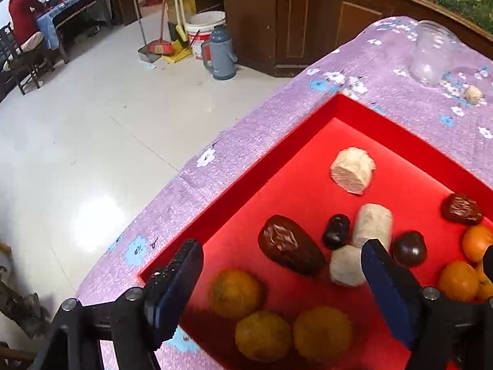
**teleop here, will the large wrinkled date fit between the pads at 6 cm open? Answer yes or no.**
yes

**In this picture, how far from the camera is the large wrinkled date, in centimeters? Number only.**
15.0

